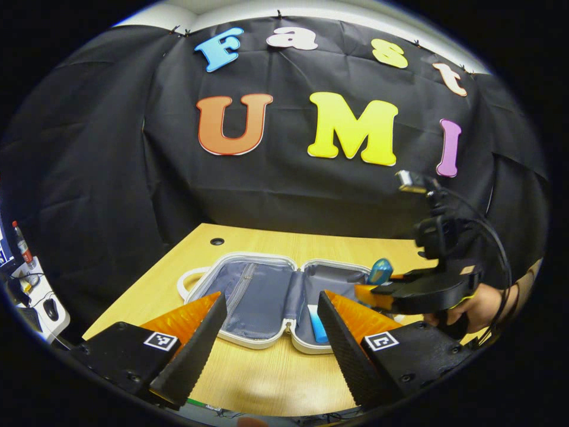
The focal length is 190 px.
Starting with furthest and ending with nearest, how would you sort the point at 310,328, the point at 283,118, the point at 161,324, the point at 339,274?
the point at 283,118, the point at 339,274, the point at 310,328, the point at 161,324

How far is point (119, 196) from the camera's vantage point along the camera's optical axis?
1.805ft

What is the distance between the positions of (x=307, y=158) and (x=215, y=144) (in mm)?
353

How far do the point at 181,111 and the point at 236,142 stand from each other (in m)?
0.31

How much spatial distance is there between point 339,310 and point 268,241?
56.6cm

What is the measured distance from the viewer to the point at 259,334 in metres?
0.25

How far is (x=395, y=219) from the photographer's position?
2.246 ft

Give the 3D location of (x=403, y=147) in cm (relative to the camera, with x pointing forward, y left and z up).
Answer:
(57.0, -45.2, 28.4)

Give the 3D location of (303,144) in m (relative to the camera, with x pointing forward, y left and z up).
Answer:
(0.619, -0.069, 0.275)

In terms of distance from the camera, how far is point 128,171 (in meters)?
0.56

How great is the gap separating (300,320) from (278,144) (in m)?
0.61

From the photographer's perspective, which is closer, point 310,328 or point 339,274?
point 310,328

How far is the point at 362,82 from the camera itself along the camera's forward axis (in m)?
0.51

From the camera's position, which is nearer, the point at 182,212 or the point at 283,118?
the point at 283,118

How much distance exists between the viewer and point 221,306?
0.414ft

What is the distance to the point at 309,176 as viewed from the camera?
65.1 cm

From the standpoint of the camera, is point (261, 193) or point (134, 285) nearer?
point (134, 285)

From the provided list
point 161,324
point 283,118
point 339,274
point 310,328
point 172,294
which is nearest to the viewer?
point 161,324

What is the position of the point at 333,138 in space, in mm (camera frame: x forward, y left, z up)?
(597, -173, 298)

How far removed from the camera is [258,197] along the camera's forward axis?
70.2 centimetres

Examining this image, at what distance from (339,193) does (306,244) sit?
242 millimetres

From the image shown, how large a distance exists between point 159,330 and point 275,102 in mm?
742

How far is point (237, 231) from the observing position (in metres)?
0.72
